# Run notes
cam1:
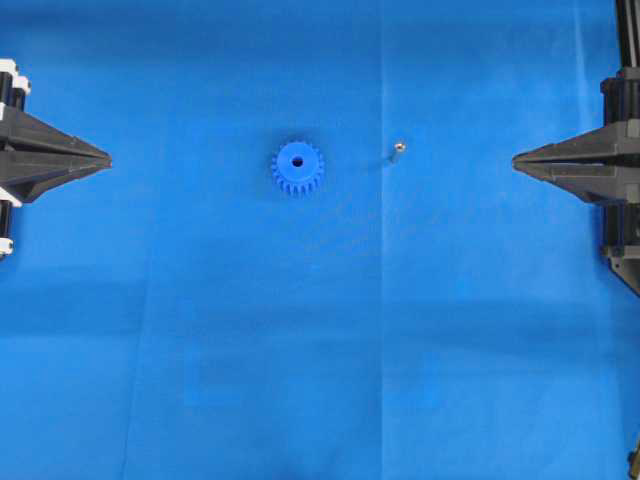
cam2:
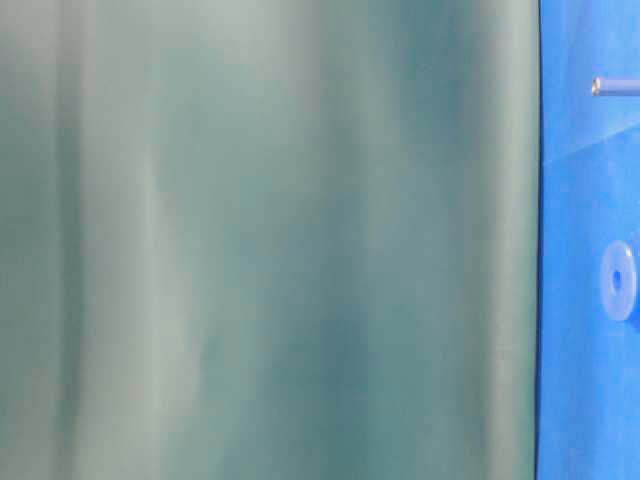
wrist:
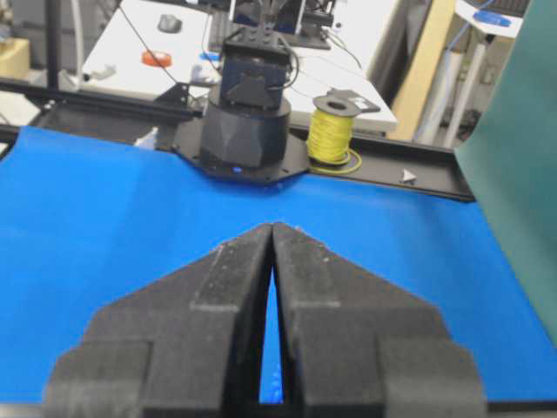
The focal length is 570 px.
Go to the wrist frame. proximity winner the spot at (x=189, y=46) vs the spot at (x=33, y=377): spot at (x=33, y=377)
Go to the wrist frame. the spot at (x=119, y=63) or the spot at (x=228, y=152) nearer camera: spot at (x=228, y=152)
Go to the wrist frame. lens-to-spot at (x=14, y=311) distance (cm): 51.2
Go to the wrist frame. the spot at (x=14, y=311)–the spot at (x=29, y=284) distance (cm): 4.0
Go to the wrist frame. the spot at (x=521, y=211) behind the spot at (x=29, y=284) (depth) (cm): 11.4
